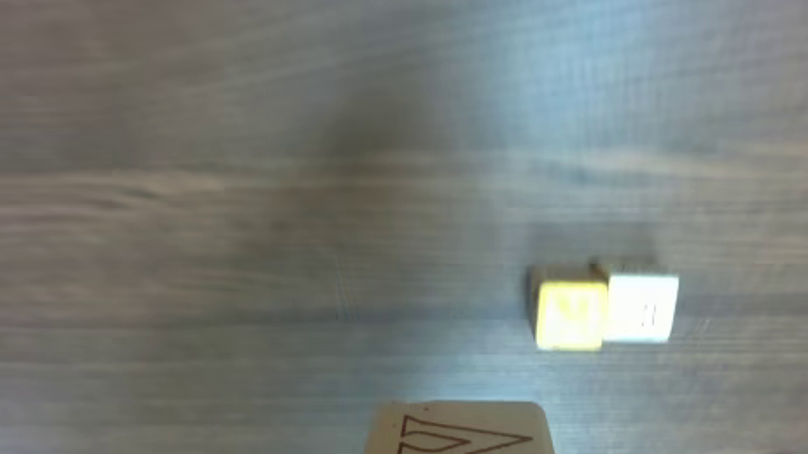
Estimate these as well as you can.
Quick check: width of the yellow block? Tell me briefly.
A grasp on the yellow block requires a jaw opening of about 3.0 centimeters.

